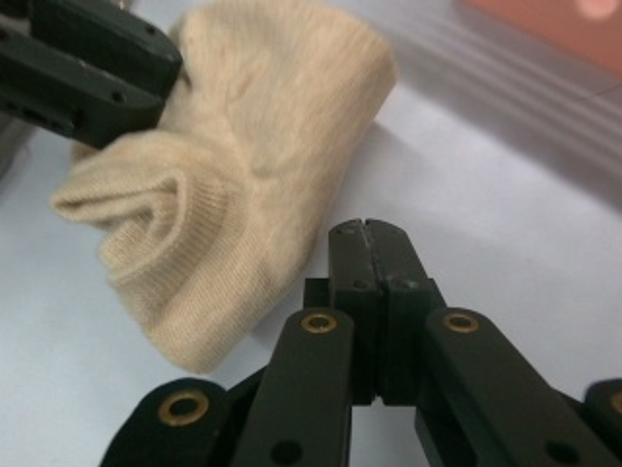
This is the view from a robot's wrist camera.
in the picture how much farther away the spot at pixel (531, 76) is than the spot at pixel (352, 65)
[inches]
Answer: about 1.3 inches
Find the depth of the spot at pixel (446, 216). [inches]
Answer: about 4.4 inches
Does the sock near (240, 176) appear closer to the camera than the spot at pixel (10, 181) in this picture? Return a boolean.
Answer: true
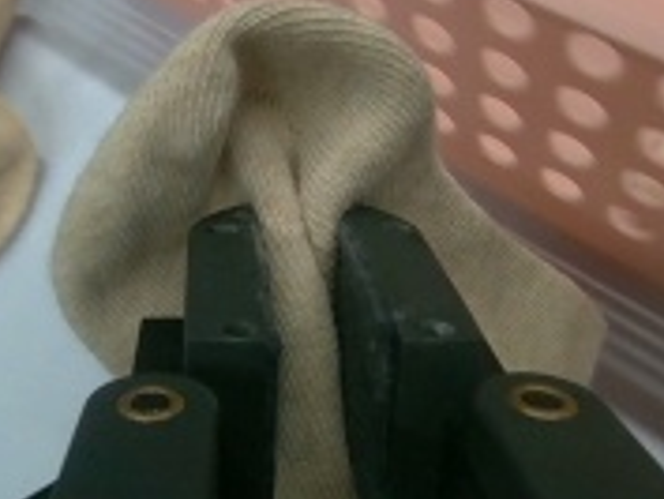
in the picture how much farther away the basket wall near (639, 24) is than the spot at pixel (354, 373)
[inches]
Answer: about 1.0 inches
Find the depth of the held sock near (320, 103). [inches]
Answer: about 4.4 inches
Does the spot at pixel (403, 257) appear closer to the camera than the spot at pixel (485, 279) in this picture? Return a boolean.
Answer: true
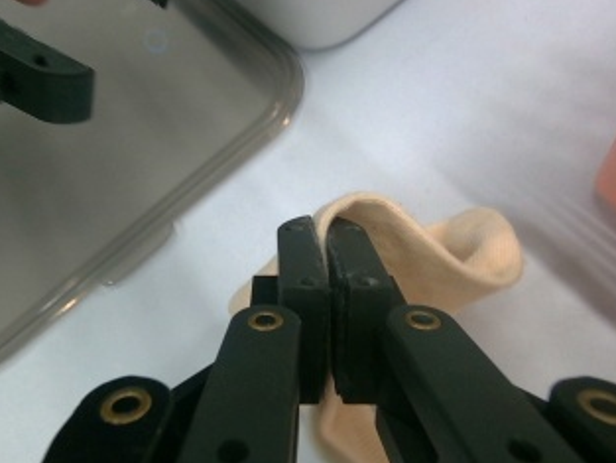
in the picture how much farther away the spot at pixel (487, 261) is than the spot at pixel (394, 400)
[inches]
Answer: about 1.6 inches
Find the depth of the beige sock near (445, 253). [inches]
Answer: about 4.4 inches
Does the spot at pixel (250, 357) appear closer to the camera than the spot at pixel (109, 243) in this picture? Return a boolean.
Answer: true
